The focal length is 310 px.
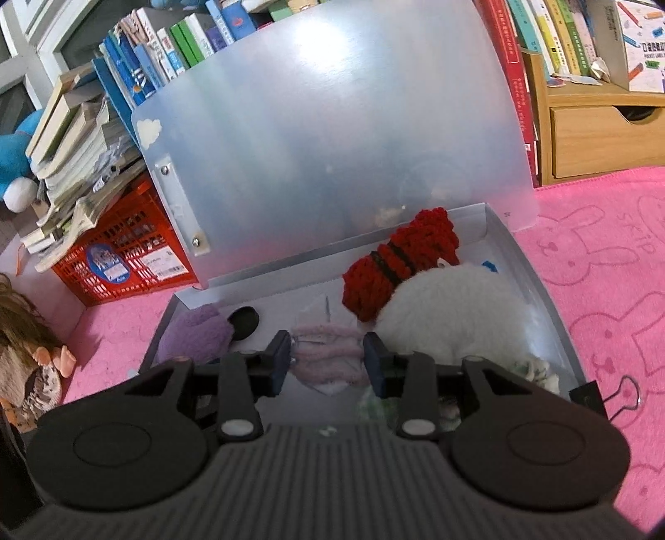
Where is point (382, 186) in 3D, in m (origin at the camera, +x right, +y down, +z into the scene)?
(0.042, -0.060, 0.235)

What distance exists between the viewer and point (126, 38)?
0.583 ft

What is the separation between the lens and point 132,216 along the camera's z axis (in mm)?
301

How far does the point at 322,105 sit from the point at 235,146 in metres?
0.079

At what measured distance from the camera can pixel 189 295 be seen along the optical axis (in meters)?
0.283

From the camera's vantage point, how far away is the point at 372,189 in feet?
0.777

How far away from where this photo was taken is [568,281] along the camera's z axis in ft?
0.537

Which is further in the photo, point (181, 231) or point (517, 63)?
point (181, 231)

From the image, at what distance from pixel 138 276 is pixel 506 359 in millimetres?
432

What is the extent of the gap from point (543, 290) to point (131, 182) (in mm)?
353

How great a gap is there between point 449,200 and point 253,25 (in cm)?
22.7

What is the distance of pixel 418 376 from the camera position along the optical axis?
0.079m

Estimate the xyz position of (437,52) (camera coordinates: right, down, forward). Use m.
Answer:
(0.081, -0.157, 0.181)

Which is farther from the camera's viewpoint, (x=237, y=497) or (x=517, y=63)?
(x=517, y=63)

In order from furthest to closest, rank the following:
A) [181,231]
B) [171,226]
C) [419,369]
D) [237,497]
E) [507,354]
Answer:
[171,226]
[181,231]
[507,354]
[419,369]
[237,497]

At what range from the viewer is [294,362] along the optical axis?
12.9 cm

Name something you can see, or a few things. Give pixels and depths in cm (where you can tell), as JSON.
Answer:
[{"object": "purple fuzzy toy", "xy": [193, 337], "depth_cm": 22.3}, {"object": "black binder clip", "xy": [624, 395]}, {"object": "white fluffy toy", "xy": [457, 316], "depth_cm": 14.1}, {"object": "open grey storage box", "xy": [517, 267], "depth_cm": 16.4}]

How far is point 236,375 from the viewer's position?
79mm
